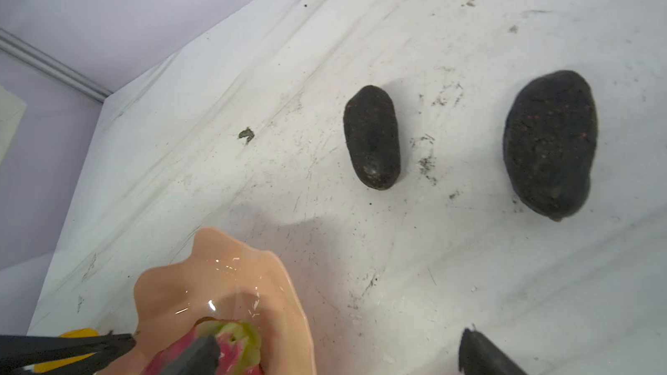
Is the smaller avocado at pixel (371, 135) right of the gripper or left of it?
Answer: right
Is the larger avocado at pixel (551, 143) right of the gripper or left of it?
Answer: right
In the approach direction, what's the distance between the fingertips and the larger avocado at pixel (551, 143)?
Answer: approximately 10.1 centimeters
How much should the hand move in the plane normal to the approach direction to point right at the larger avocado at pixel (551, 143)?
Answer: 13.4 centimeters right, 3.3 centimeters up
